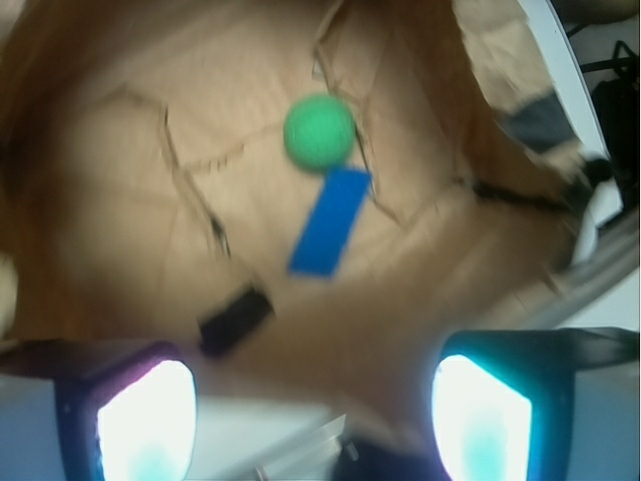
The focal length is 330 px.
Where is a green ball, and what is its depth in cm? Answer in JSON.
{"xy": [317, 132], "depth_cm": 17.1}
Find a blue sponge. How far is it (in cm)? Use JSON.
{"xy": [331, 220], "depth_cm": 19.6}
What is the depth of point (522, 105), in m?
0.110
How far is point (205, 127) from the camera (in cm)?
19.6
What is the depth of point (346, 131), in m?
0.174
